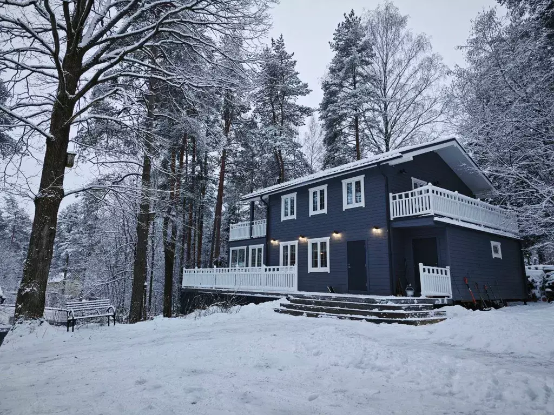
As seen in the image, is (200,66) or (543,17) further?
(543,17)

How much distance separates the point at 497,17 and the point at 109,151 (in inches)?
698

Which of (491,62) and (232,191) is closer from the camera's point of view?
(491,62)

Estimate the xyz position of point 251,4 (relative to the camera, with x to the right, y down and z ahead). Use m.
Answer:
(-0.62, -4.97, 8.24)

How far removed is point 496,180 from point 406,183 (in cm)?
608

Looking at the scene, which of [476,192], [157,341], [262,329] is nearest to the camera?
[157,341]

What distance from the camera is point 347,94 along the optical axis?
22.2m

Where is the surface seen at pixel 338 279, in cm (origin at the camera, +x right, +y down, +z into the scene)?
(271, 314, 1473)

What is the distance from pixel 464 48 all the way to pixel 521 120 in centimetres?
643

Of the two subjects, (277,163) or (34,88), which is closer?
(34,88)

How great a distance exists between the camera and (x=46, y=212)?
23.3 feet

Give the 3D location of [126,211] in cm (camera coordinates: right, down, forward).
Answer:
(-426, 10, 956)

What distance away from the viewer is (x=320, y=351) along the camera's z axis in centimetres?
553

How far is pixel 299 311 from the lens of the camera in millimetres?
11195

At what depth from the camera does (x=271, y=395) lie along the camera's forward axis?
3.62 metres

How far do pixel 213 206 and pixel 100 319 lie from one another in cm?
1970

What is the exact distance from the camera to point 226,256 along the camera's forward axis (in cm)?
3081

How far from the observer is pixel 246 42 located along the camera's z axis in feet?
27.8

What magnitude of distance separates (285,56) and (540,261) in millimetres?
26821

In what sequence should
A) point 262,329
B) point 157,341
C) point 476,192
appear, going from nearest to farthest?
point 157,341 < point 262,329 < point 476,192

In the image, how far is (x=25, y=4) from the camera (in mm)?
6594

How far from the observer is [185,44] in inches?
328

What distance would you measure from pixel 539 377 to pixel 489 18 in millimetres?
16718
